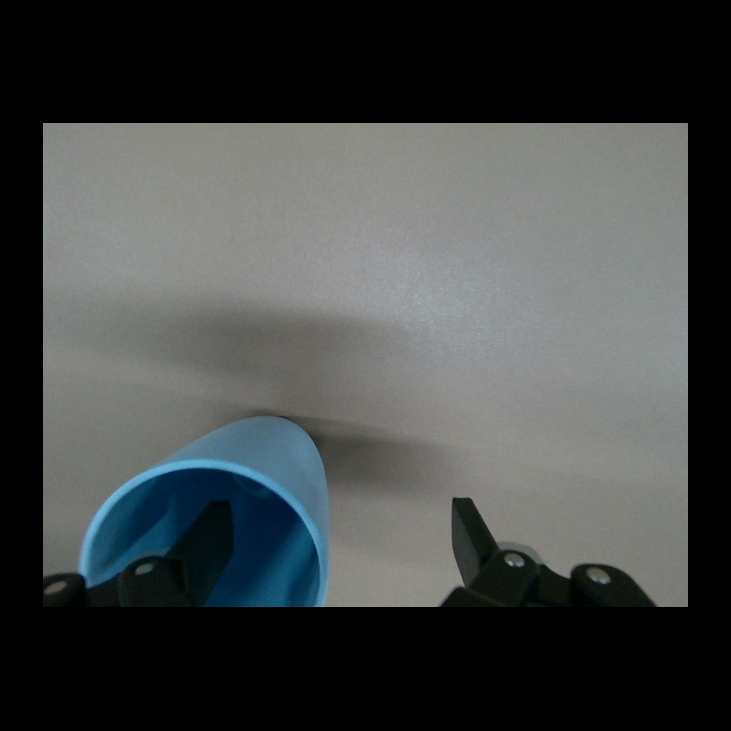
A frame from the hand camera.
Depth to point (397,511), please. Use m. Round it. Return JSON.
{"estimate_m": 0.23}

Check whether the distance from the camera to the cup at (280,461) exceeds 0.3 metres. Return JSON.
{"estimate": false}

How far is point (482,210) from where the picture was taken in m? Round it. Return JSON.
{"estimate_m": 0.20}

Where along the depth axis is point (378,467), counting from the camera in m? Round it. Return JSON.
{"estimate_m": 0.22}

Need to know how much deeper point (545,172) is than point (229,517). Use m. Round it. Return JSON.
{"estimate_m": 0.05}

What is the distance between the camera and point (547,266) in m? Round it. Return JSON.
{"estimate_m": 0.21}

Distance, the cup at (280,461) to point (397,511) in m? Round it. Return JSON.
{"estimate_m": 0.11}

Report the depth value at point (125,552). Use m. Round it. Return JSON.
{"estimate_m": 0.14}

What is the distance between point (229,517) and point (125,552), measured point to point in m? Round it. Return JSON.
{"estimate_m": 0.04}

